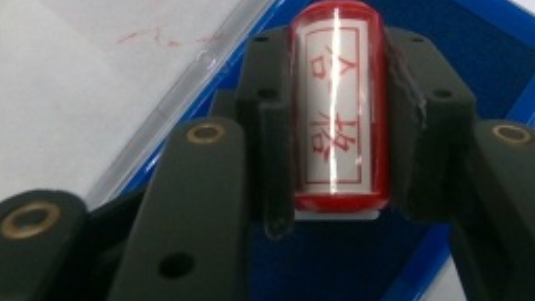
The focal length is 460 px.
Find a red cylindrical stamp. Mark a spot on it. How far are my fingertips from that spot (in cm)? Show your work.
Where the fingertips would meet: pixel (323, 91), depth ~ 10.8 cm
Red cylindrical stamp: pixel (337, 57), depth ~ 10.3 cm
Ahead = object depth - fingertip depth = 10.3 - 10.8 = -0.5 cm
Right of the fingertips ~ 0.3 cm
Down from the fingertips ~ -0.7 cm
Total distance = sqrt(ahead**2 + right**2 + down**2) = sqrt((-0.5)**2 + 0.3**2 + (-0.7)**2) = 0.9 cm
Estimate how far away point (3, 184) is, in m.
0.149
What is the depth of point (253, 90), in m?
0.087
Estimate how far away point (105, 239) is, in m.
0.072
